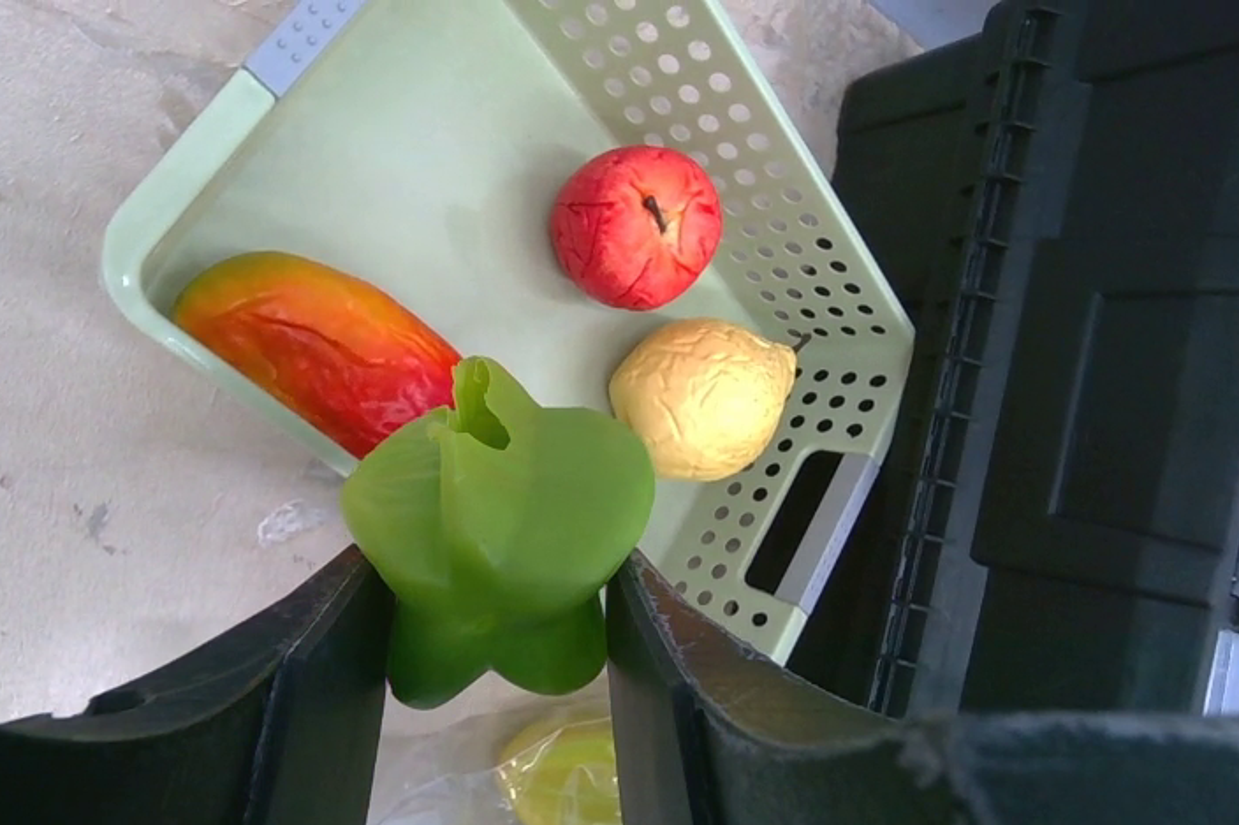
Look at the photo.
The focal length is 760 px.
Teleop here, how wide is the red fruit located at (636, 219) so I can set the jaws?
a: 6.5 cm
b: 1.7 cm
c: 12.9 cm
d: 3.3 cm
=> a
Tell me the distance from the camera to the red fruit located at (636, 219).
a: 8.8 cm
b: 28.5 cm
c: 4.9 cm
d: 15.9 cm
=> b
